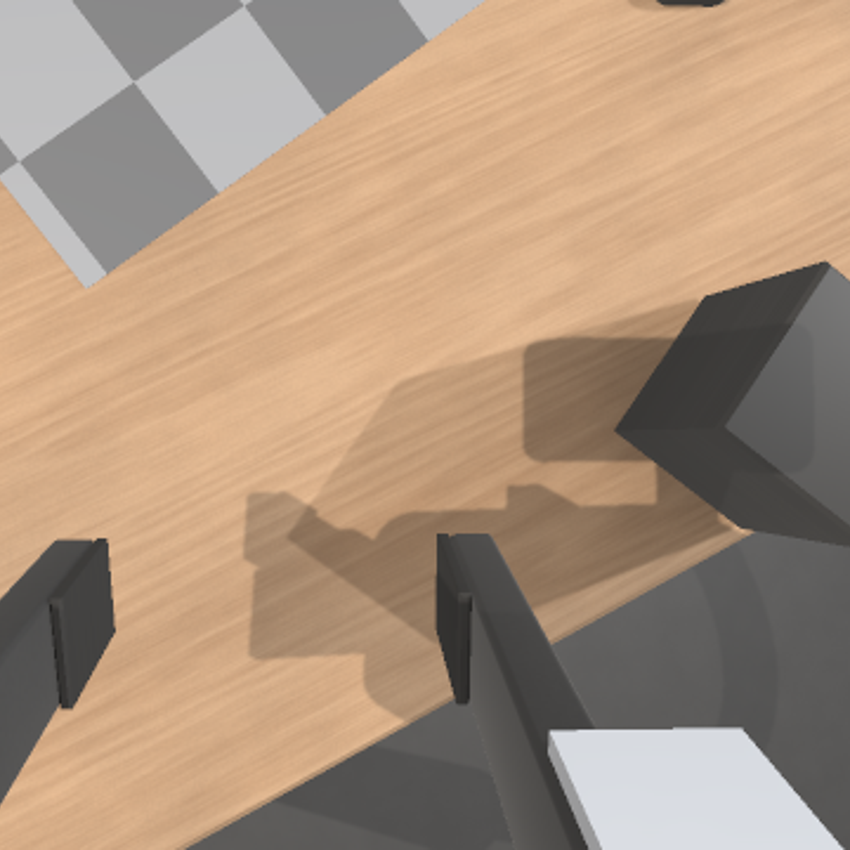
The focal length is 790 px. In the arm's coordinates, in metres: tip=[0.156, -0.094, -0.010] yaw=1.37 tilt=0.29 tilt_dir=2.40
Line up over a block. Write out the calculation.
Block: pixel (796, 407)
Going straight down, the gripper lands at: (253, 533)
Error right in the image ≈ 0.113 m
Error up in the image ≈ 0.028 m
Image right, in the arm's axes = (cos(yaw), sin(yaw)) = (cos(1.37), sin(1.37)) = (0.199, 0.980)
Image up, in the arm's axes = (-sin(yaw), cos(yaw)) = (-0.980, 0.199)
Move = error right × image right + error up × image up = 0.113 × (0.199, 0.980) + 0.028 × (-0.980, 0.199) = (-0.005, 0.116) m
New position = tip + move = (0.156, -0.094) + (-0.005, 0.116) = (0.151, 0.022) m
Distance to move = √((-0.005)² + 0.116²) = 0.116 m
Lined up already (within 0.02 m)? 0.116 ≥ 0.02, so no
